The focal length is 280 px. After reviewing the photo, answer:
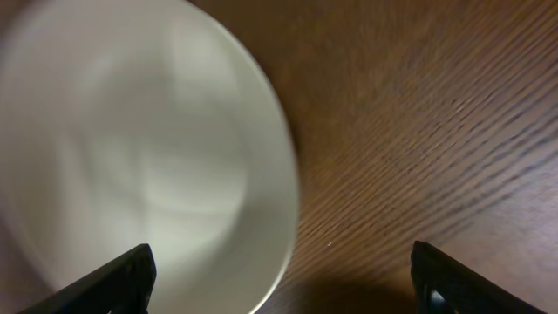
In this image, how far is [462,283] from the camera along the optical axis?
0.226 ft

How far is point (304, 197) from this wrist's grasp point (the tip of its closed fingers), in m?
0.085

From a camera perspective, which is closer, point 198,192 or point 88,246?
point 198,192

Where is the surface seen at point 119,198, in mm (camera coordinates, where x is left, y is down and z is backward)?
(123, 33, -220)

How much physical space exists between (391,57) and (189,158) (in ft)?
0.458

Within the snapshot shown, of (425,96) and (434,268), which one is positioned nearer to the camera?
(434,268)

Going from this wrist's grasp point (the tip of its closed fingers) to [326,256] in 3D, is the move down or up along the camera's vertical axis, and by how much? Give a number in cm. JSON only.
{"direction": "down", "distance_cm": 3.0}

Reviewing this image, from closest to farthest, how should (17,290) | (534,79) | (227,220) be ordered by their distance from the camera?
(534,79), (227,220), (17,290)

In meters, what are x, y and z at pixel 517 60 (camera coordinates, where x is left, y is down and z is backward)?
(-0.114, -0.045, -0.133)

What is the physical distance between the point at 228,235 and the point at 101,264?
0.130 metres

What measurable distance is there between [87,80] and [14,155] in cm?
7.0

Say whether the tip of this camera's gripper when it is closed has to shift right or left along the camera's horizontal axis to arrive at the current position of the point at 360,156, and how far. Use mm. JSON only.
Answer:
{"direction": "right", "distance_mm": 48}

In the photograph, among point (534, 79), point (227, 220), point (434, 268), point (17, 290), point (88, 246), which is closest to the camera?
point (434, 268)

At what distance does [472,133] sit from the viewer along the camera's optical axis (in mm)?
144

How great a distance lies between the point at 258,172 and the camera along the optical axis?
7.18 inches

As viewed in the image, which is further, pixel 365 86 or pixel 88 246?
pixel 88 246

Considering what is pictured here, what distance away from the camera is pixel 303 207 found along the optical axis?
178 millimetres

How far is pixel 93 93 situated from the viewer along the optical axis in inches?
7.76

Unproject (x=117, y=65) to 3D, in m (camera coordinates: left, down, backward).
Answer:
(0.107, -0.060, -0.188)

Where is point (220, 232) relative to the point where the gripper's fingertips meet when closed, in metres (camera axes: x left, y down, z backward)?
(0.040, 0.019, -0.105)

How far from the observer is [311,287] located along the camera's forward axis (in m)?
0.189

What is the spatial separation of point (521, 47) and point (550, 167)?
0.060m

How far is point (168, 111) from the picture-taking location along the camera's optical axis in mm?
192

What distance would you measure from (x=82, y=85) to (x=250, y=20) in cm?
12.5

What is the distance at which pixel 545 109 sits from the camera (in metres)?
0.134

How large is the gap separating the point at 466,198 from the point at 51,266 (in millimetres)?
340

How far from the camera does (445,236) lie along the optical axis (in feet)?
0.520
